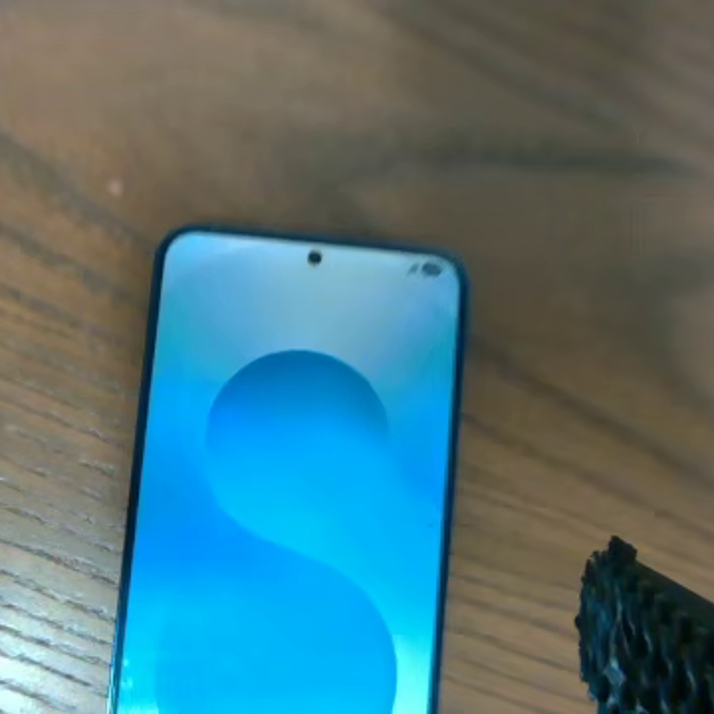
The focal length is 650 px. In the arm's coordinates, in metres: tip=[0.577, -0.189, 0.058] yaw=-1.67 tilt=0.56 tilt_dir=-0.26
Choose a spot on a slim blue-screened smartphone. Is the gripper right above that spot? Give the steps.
Slim blue-screened smartphone: pixel (288, 542)
Going straight down, the gripper lands at: (251, 527)
Error right in the image ≈ 0.008 m
Error up in the image ≈ -0.003 m
Image right, in the arm's axes = (cos(yaw), sin(yaw)) = (cos(-1.67), sin(-1.67)) = (-0.099, -0.995)
Image up, in the arm's axes = (-sin(yaw), cos(yaw)) = (0.995, -0.099)
Move = error right * image right + error up * image up = 0.008 * (-0.099, -0.995) + (-0.003) * (0.995, -0.099) = (-0.004, -0.008) m
Goal = tip + move = (0.577, -0.189) + (-0.004, -0.008) = (0.573, -0.197) m
Distance to move = sqrt((-0.004)^2 + (-0.008)^2) = 0.009 m
Lined up (within 0.02 m)? 0.009 < 0.02, so yes
